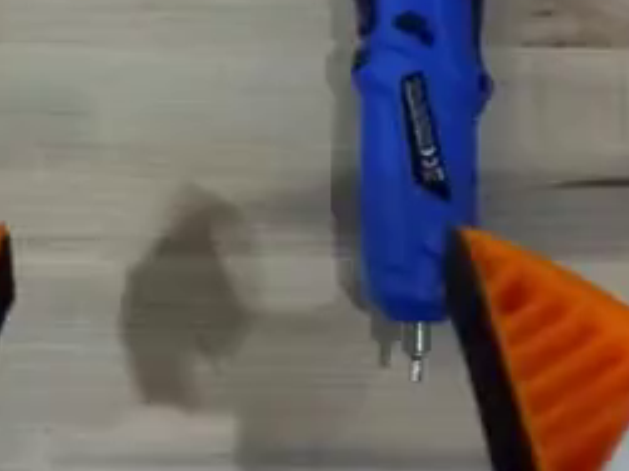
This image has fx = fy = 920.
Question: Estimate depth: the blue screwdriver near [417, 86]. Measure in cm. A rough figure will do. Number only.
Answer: 36

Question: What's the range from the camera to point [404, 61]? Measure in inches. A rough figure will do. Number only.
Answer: 14

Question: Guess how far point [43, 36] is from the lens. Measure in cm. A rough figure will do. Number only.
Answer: 39

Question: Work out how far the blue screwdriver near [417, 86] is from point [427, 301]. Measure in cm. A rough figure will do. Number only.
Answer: 8

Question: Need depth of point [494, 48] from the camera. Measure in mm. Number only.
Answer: 405

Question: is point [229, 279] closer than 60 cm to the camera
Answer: Yes.

